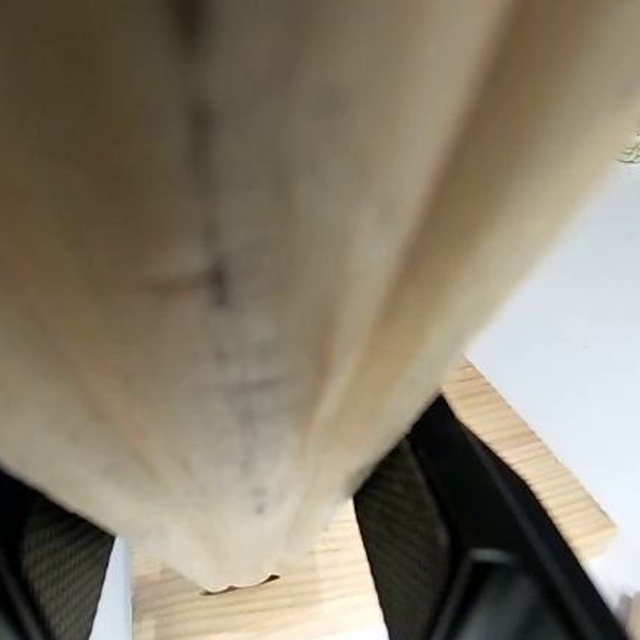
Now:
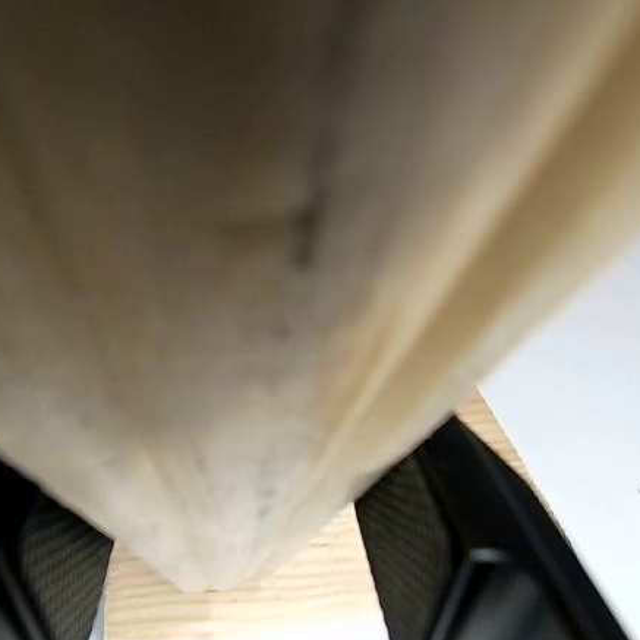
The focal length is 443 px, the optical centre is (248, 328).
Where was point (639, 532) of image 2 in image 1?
out of view
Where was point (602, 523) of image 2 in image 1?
out of view
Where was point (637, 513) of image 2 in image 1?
out of view
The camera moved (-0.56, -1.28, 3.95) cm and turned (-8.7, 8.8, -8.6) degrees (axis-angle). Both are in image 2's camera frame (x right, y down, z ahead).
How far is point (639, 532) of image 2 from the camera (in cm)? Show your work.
Match in image 1: out of view, so can't triangulate
Depth ≈ 24.8 cm
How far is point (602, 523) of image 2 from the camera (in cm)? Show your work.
Match in image 1: out of view, so can't triangulate
Depth ≈ 24.8 cm
